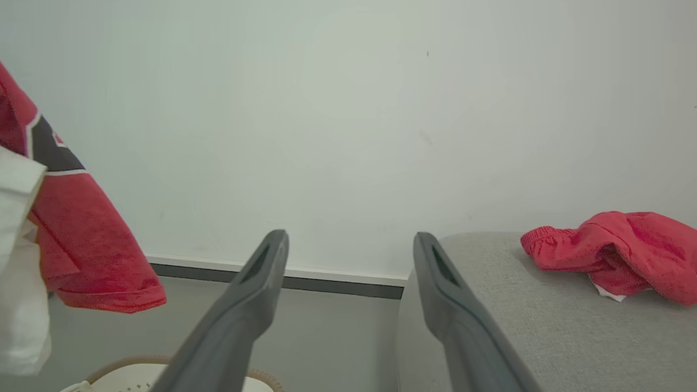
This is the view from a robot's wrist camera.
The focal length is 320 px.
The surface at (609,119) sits 63.4 centimeters from the camera.
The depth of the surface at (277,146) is 72.3 centimeters.
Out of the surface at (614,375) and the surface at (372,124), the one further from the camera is the surface at (372,124).
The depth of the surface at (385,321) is 76.8 centimeters.
